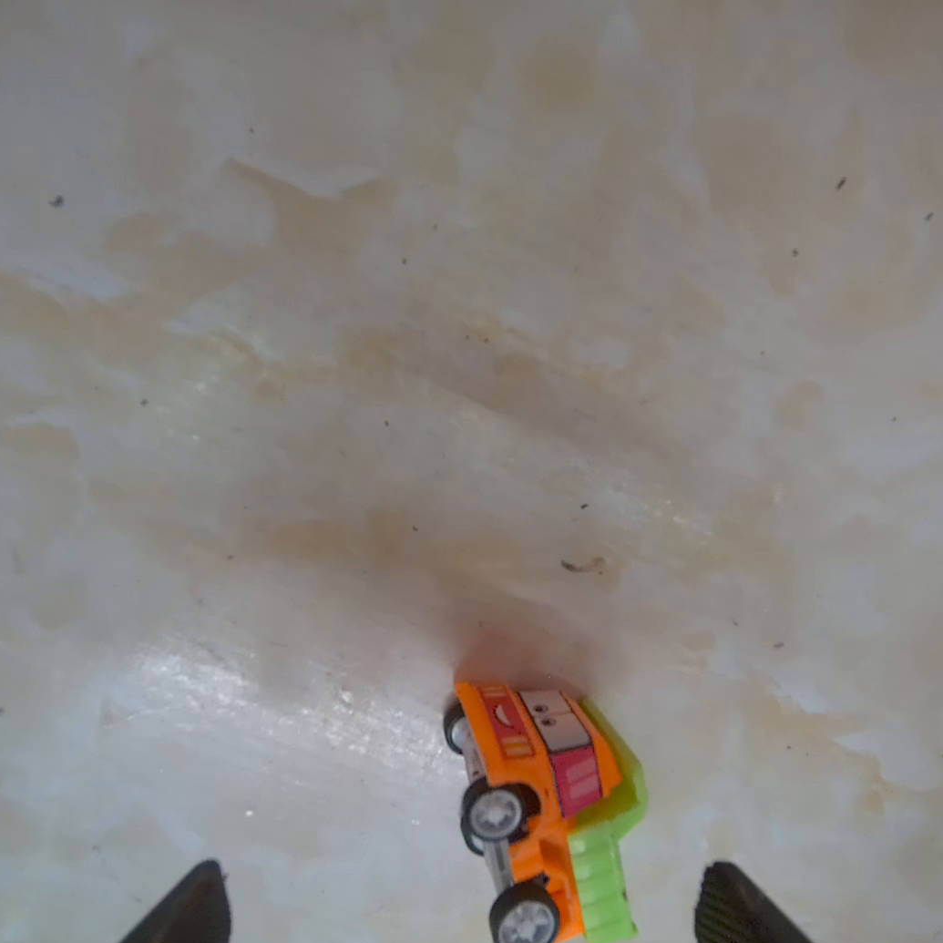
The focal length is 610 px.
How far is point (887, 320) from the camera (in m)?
0.120
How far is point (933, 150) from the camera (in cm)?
11.3
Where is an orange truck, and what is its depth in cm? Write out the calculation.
Location: (553, 803)
Edges: (460, 826), (646, 793)
Span in the image = √((646 − 460)² + (826 − 793)²) = 189 px
Actual span ≈ 3.4 cm
Distance from the camera = focal length × actual span ÷ span in the image = 610 × 3.4 ÷ 189 = 11.0 cm
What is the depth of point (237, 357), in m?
0.110
